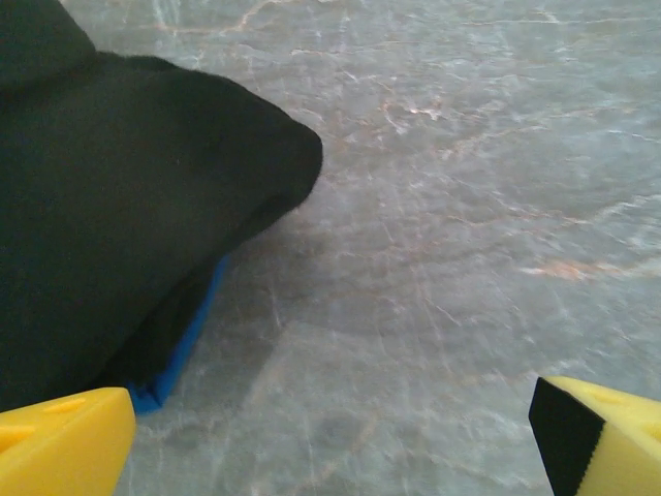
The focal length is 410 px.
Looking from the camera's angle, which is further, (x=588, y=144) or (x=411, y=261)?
(x=588, y=144)

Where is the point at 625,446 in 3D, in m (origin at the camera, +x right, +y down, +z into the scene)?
(0.050, 0.033, 0.067)

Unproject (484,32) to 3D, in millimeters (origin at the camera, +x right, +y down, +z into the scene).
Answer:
(117, -159, 296)

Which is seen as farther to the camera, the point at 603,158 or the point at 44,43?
the point at 603,158

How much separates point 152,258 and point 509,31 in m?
0.30

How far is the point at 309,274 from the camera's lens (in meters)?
0.21

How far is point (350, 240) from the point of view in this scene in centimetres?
22.3

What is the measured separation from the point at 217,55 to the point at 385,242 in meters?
0.19

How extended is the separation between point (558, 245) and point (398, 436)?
134 mm

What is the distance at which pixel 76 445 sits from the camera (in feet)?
0.24

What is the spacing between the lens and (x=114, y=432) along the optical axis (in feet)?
0.28

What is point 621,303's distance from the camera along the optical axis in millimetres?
205

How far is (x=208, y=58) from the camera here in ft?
0.94

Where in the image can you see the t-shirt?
(124, 207)

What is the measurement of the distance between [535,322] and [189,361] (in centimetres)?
17.1

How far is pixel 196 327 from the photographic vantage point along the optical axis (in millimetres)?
192

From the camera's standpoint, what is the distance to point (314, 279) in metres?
0.21

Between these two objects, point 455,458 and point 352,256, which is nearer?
point 455,458
